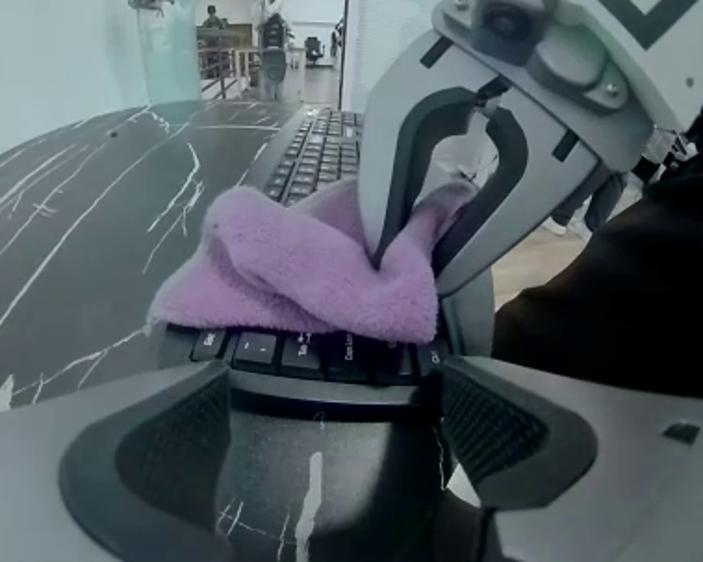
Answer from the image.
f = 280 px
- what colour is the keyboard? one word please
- black
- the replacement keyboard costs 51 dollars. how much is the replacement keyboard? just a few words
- 51 dollars
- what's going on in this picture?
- a robot gripper is holding a fuzzy cloth against a black keyboard on a dark marbled table, with another gripper's jaws in the foreground.
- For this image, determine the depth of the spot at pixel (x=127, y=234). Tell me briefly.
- 18 cm, roughly.
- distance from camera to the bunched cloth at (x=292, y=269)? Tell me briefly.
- The bunched cloth at (x=292, y=269) sits about 12 cm away.
